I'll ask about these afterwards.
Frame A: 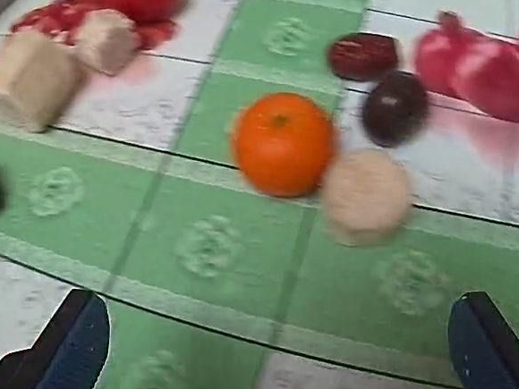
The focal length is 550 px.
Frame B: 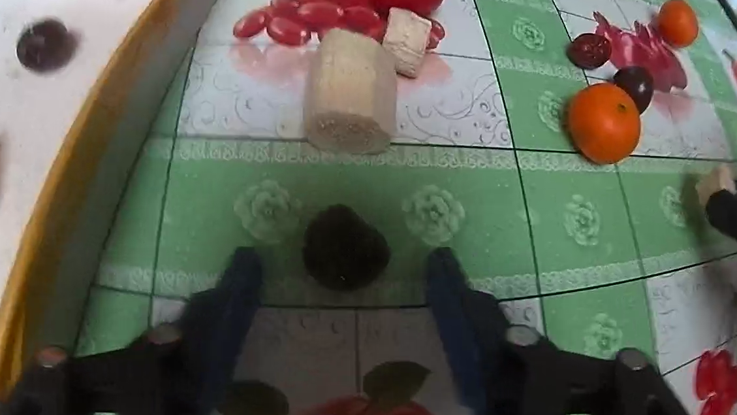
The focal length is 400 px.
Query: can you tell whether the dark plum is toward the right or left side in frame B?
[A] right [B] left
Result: B
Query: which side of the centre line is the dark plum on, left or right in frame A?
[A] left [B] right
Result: B
